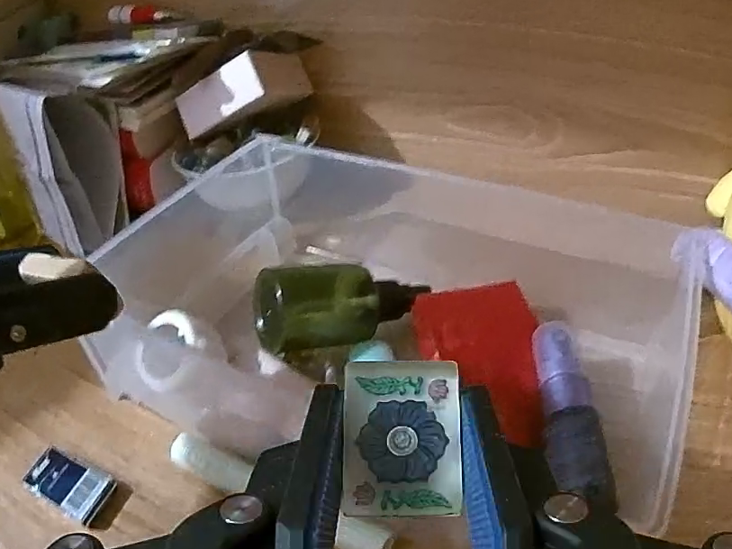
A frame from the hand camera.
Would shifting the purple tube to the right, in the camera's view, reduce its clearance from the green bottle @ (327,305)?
no
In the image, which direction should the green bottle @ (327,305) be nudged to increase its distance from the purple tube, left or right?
left
